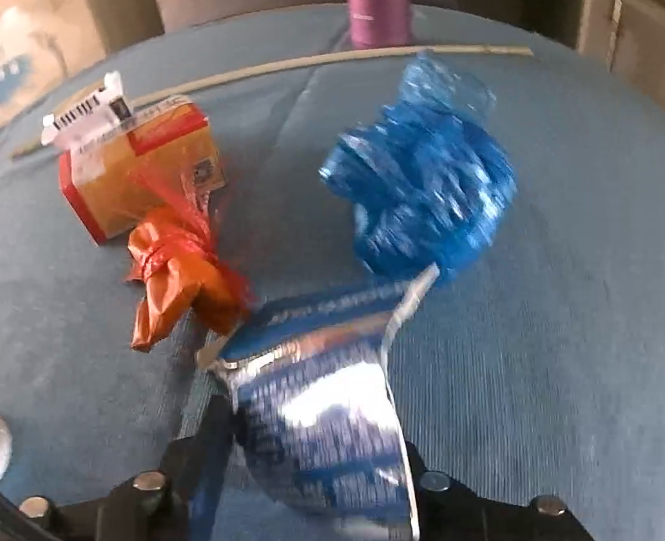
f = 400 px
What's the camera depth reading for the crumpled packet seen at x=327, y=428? 8.6 cm
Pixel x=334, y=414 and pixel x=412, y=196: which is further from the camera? pixel x=412, y=196
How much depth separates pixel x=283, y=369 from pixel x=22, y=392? 3.1 cm
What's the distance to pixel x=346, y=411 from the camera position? 8.6 cm
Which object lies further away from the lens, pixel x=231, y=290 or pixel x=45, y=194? pixel x=45, y=194
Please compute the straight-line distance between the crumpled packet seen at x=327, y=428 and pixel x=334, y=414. 0.4 cm
